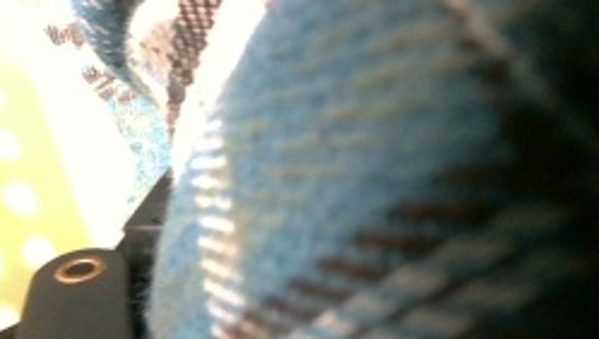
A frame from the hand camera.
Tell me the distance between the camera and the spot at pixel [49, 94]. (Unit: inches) 6.1
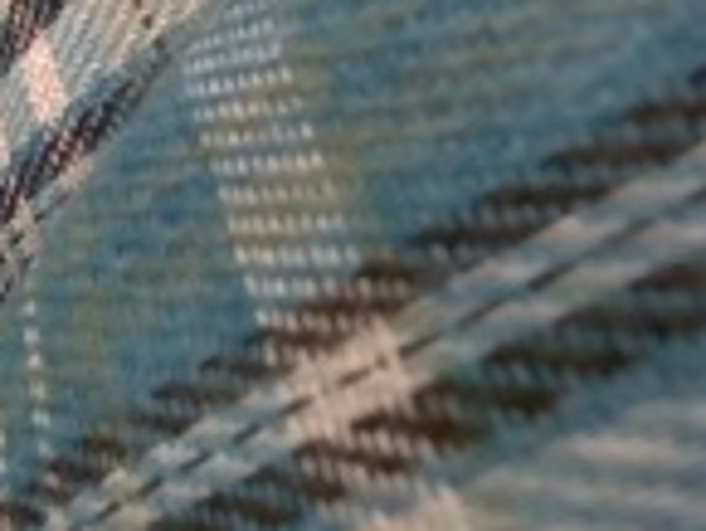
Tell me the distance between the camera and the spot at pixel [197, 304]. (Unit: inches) 2.4
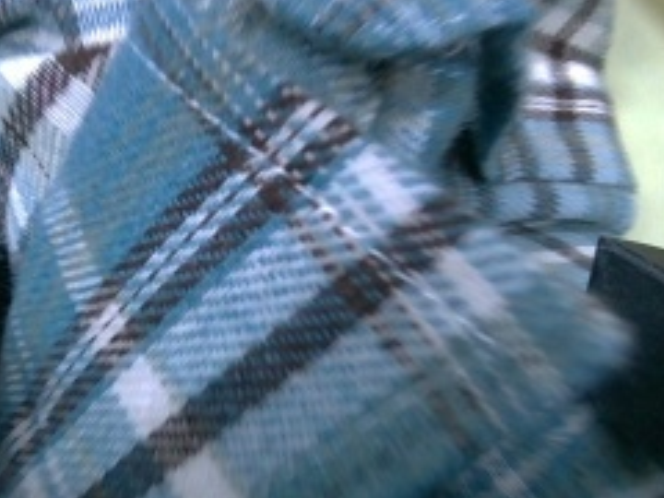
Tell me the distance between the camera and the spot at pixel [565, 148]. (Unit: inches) 4.9
